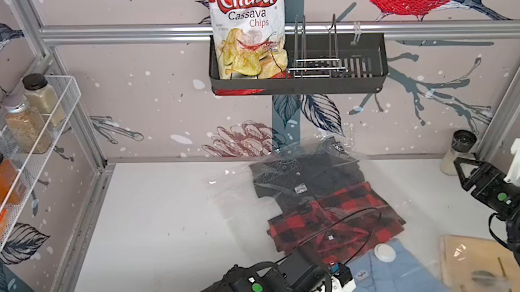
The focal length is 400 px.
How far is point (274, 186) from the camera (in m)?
1.134
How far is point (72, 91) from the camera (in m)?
0.926
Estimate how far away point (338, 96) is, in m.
1.138
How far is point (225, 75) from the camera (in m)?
0.899
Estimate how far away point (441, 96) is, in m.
1.156
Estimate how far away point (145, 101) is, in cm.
112.9
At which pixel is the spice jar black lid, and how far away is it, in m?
(33, 81), 0.817 m
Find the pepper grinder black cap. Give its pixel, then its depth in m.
(462, 141), 1.116 m
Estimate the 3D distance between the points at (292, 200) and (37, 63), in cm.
71.7
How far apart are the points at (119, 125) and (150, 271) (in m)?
0.472
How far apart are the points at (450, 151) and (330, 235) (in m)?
0.446
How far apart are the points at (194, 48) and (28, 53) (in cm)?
38.8
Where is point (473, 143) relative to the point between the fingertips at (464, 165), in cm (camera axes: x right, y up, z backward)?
15.4, 8.0, -26.9
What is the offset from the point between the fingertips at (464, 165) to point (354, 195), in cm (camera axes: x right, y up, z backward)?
-17.8, -6.5, -25.9
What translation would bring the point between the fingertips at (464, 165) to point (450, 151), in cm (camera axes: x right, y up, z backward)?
10.6, 6.1, -30.5
